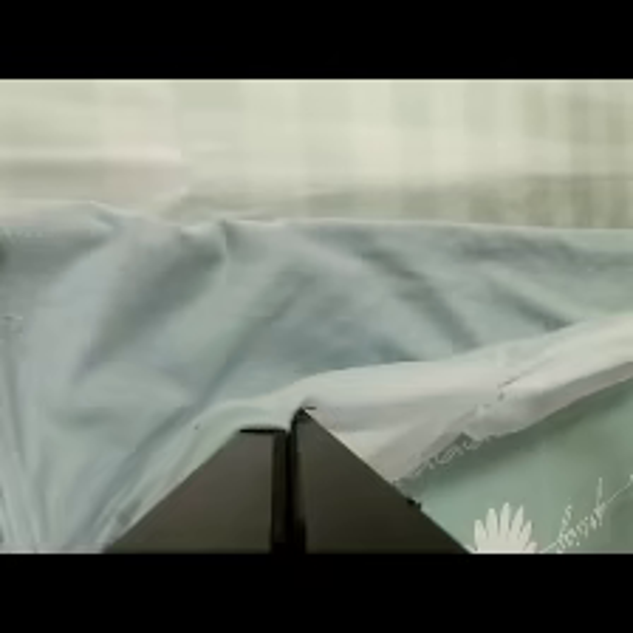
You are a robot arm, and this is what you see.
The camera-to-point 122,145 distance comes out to 0.294 metres.
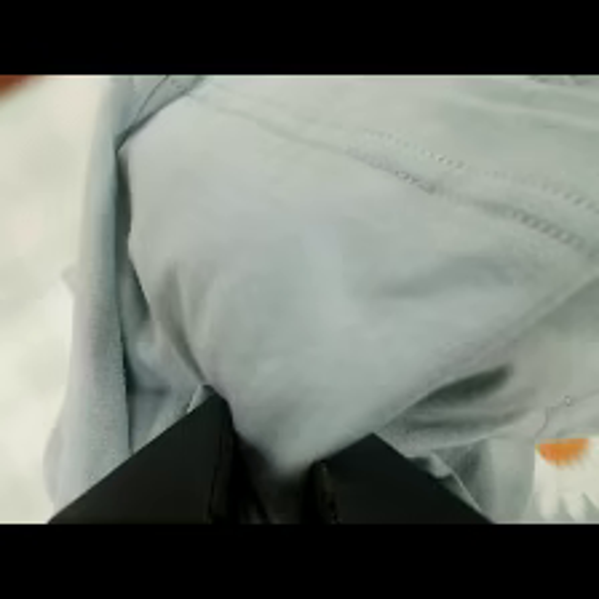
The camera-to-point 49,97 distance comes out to 0.528 metres.
